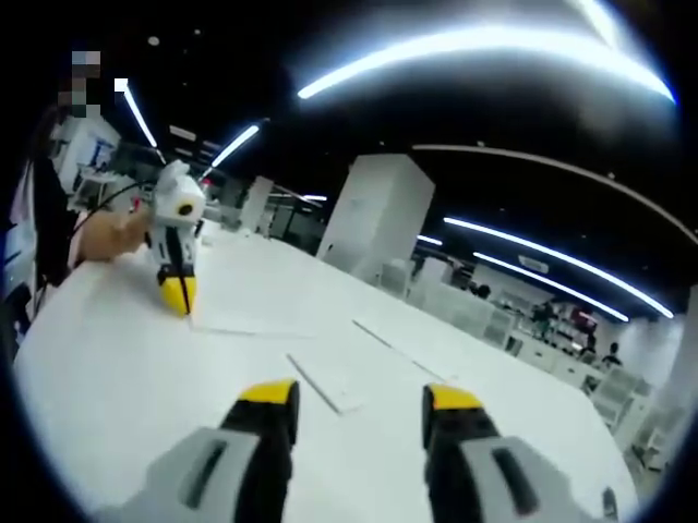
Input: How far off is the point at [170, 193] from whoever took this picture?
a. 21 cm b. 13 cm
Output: a
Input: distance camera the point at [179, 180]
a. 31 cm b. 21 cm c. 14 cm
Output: b
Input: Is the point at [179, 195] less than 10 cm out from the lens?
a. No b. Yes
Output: a
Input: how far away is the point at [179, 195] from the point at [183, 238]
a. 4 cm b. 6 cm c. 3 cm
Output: b
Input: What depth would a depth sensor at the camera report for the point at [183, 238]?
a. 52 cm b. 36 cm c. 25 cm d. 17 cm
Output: c
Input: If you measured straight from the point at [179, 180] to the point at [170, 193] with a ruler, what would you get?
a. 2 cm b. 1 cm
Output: a
